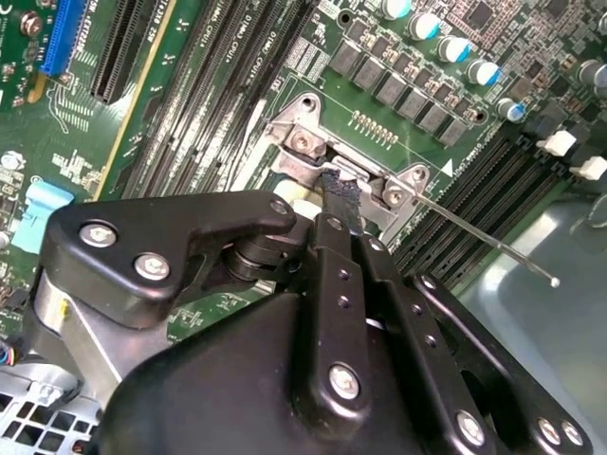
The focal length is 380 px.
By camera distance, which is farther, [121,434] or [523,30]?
[523,30]

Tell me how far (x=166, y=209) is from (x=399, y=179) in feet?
0.34

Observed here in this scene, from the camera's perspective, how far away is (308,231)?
0.12m

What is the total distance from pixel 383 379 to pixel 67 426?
254mm

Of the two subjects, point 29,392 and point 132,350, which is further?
point 29,392

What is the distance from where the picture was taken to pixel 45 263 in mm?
68

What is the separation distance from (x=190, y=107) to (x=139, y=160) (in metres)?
0.03

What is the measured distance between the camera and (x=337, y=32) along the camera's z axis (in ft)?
0.44

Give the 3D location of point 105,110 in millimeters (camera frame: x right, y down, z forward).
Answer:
(-77, -45, 146)

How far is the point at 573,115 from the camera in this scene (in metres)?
0.15

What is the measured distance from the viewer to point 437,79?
0.465 feet

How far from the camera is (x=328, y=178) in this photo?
15.3 centimetres

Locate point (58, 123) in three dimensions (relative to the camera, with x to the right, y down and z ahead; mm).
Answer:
(-97, -40, 148)

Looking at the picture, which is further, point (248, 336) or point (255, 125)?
point (255, 125)

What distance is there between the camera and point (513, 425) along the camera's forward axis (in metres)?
0.08

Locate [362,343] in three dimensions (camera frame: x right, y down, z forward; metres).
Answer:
(0.012, 0.023, 0.072)

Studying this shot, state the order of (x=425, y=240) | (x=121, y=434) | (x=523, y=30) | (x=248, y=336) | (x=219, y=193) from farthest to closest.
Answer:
(x=425, y=240) > (x=523, y=30) > (x=219, y=193) > (x=248, y=336) > (x=121, y=434)

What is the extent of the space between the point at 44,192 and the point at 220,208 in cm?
10.5

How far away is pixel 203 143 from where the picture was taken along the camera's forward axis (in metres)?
0.15

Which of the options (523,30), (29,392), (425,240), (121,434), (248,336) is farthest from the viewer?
(29,392)

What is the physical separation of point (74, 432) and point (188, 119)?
22.3cm

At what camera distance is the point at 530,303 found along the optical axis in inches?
6.46

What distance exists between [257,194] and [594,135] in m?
0.14
